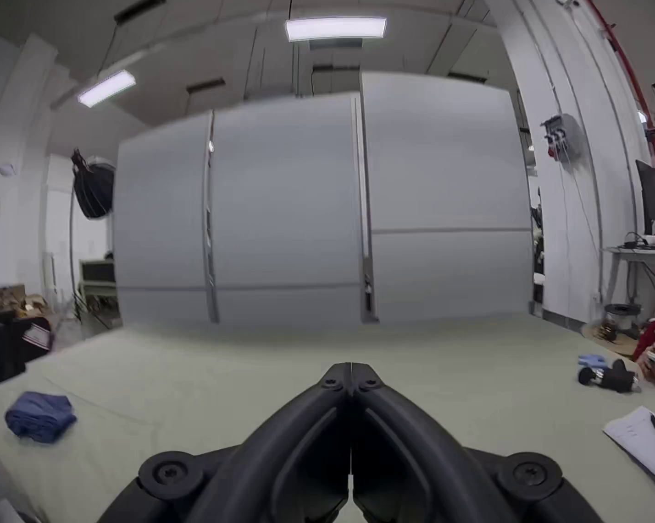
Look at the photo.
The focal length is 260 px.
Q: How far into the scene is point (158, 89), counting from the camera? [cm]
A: Approximately 525.3 cm.
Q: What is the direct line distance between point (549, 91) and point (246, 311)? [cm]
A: Approximately 326.4 cm.
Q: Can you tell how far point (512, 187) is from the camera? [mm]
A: Approximately 1498 mm.
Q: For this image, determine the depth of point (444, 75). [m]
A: Approximately 4.691 m.
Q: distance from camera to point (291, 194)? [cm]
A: Approximately 157.0 cm.
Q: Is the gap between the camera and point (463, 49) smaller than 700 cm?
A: Yes.
